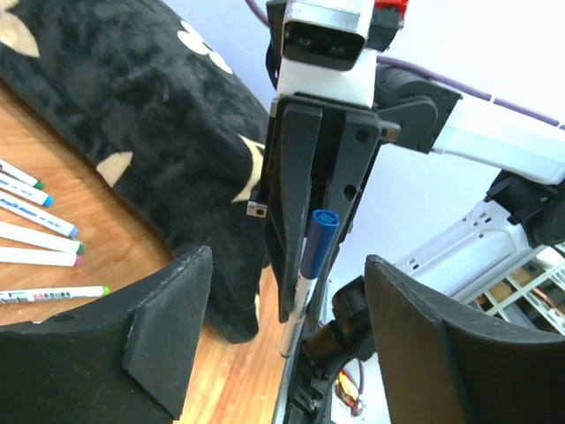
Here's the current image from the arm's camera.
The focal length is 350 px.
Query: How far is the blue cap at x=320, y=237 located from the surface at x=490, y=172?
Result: Somewhere around 26.7 in.
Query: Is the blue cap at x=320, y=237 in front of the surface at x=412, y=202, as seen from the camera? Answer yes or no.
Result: Yes
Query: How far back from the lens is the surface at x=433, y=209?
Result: The camera is 29.0 in from the surface at x=433, y=209.
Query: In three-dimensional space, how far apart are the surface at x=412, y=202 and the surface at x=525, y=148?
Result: Roughly 15.9 in in a straight line.
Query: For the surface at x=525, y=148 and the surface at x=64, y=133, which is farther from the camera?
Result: The surface at x=64, y=133 is further.
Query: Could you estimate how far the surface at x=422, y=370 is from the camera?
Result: Approximately 3.1 in.
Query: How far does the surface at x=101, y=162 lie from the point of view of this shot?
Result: About 17.2 in.
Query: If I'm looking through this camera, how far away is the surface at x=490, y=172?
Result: That's 27.3 in.
